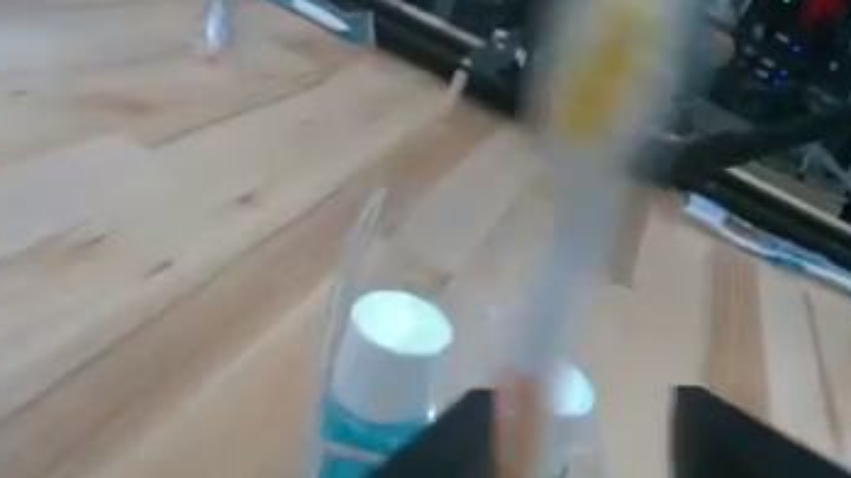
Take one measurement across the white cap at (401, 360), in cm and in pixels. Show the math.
Actual span ≈ 2.2 cm
Edges: (343, 342), (438, 372)
Span in pixels = √((438 - 343)² + (372 - 342)²) = 100 px
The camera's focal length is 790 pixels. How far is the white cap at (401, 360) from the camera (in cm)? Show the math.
Distance from the camera = focal length × actual span / span in pixels = 790 × 2.2 / 100 = 17.4 cm
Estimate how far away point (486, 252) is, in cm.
43.8
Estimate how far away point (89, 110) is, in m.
0.387
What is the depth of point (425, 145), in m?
0.532
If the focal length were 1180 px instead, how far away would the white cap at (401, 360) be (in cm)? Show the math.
Distance from the camera = focal length × actual span / span in pixels = 1180 × 2.2 / 100 = 26.0 cm
